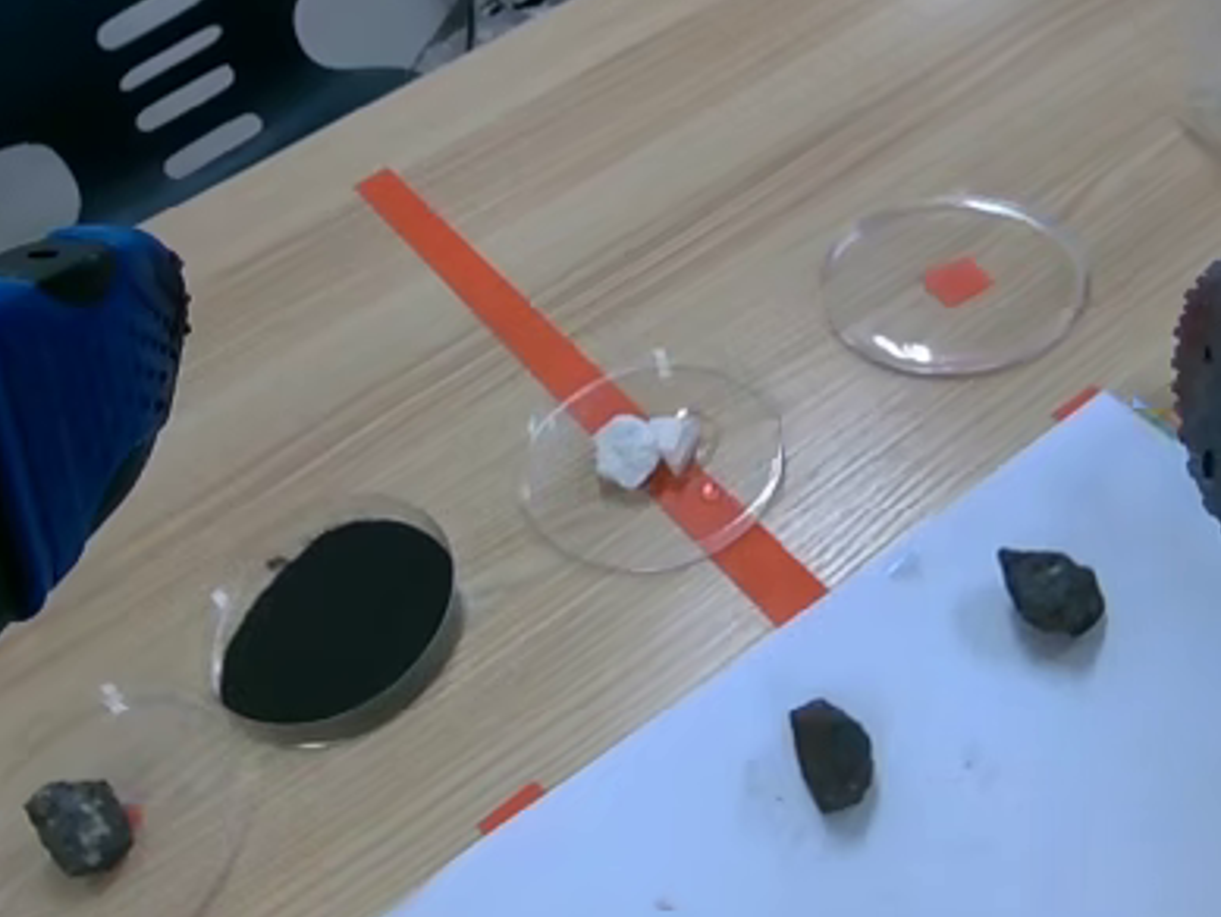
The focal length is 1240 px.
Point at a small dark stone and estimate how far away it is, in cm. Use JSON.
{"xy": [833, 745], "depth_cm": 31.7}
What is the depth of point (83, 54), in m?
1.12
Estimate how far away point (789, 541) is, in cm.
39.0
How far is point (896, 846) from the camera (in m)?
0.31
